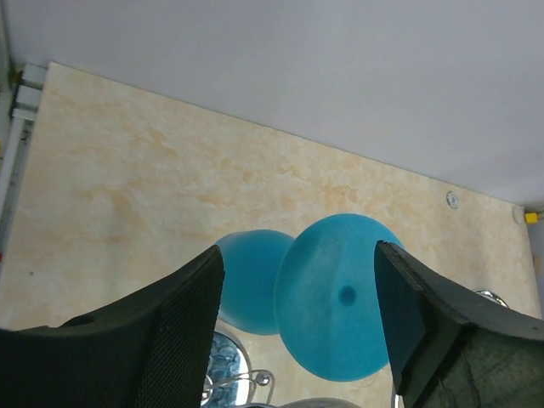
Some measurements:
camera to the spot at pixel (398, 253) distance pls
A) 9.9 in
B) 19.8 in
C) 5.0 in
C
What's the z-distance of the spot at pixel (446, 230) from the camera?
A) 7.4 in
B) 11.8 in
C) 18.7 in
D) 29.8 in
D
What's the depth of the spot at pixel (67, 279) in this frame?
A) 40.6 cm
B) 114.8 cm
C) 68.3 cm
A
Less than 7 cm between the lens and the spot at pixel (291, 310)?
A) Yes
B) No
B
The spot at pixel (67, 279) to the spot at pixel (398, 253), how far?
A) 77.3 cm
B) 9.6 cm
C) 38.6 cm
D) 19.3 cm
C
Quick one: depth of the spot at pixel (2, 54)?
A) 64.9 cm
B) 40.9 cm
B
